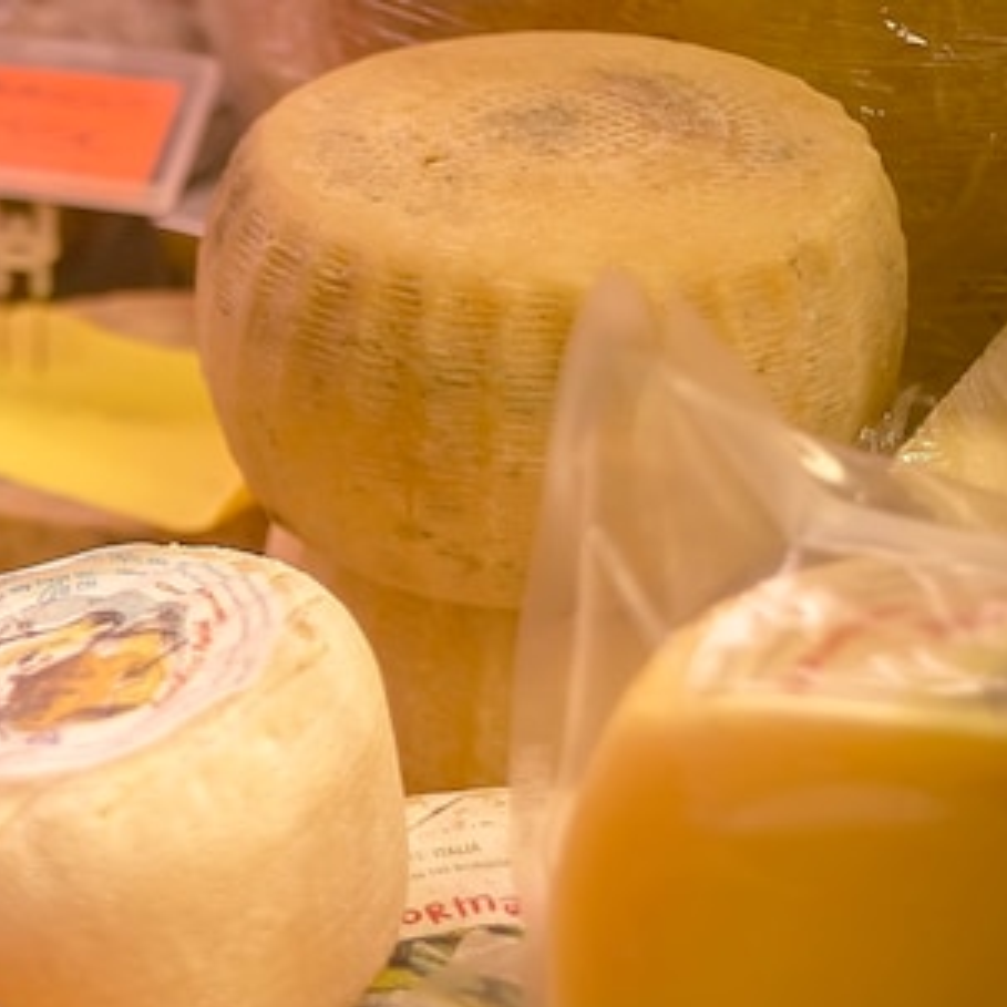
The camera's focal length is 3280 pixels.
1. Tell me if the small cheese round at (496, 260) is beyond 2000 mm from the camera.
no
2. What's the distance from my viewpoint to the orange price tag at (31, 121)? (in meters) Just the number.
0.953
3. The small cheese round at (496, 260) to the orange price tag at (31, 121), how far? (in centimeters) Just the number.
23.2
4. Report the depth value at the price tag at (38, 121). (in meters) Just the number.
0.953
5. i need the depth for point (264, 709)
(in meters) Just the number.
0.671
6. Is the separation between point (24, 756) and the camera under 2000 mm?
yes
